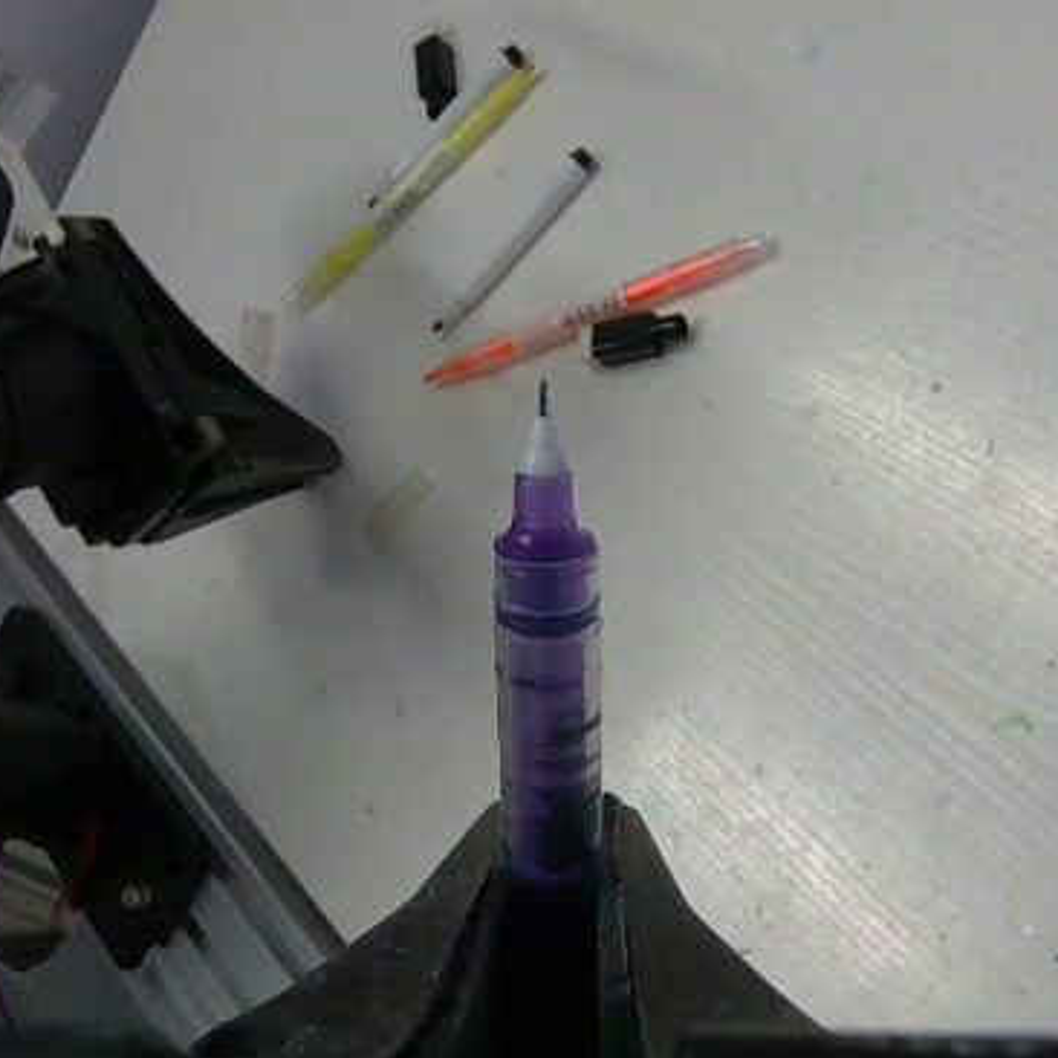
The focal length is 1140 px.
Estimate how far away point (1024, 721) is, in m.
0.31
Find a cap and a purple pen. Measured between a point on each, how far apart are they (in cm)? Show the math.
Cap: at (628, 339), depth ~ 38.7 cm
Purple pen: at (544, 550), depth ~ 9.6 cm
Offset across the image ~ 10.8 cm
Depth offset = 38.7 - 9.6 = 29.1 cm
Straight-line distance = sqrt(offset across the image**2 + depth offset**2) = sqrt(10.8**2 + 29.1**2) = 31.0 cm
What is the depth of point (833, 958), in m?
0.33
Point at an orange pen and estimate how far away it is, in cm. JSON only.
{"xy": [732, 258], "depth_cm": 37.8}
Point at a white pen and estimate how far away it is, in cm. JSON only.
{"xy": [576, 166], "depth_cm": 42.1}
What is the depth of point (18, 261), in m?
0.37
